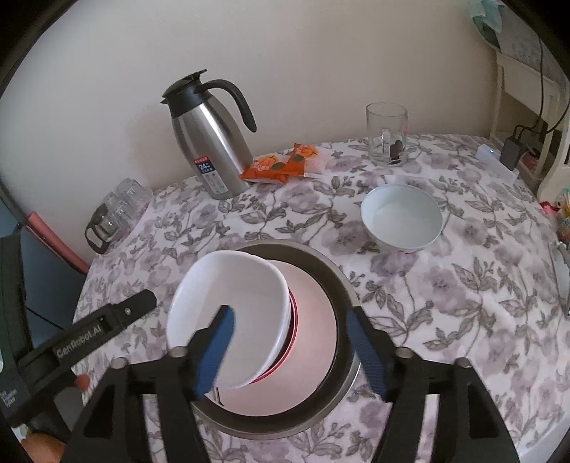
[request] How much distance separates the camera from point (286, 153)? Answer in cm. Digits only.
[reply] 49.6
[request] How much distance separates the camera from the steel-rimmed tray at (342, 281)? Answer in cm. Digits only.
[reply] 22.3
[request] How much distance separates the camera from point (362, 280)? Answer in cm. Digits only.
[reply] 27.8
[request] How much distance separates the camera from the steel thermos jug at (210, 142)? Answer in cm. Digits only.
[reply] 35.5
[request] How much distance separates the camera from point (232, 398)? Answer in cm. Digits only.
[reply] 18.7
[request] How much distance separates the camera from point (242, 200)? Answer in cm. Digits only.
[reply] 44.0
